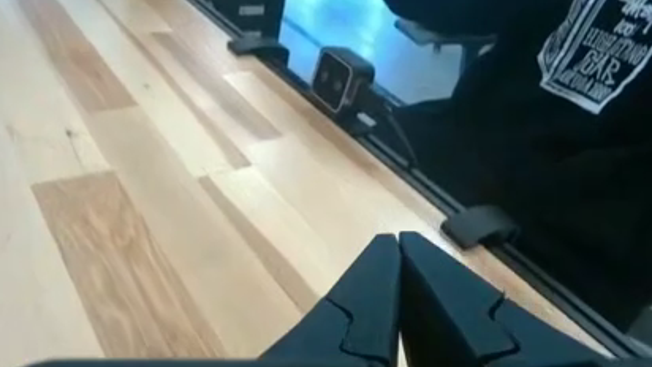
Okay, how far behind the spot at pixel (57, 234) does the spot at pixel (146, 158) sit?
71 mm
Okay, how far behind the spot at pixel (29, 328) does the spot at pixel (18, 157) sit?
91 mm
Okay, how far behind the spot at pixel (352, 206) does the spot at pixel (420, 54) sit?
2787 mm
The spot at pixel (43, 257) — depth?
269 mm
Determine the distance from the spot at pixel (57, 234) to the spot at pixel (420, 54).
3067 mm
I'd like to know the distance between the spot at pixel (352, 206) and the spot at pixel (43, 257).
185 mm
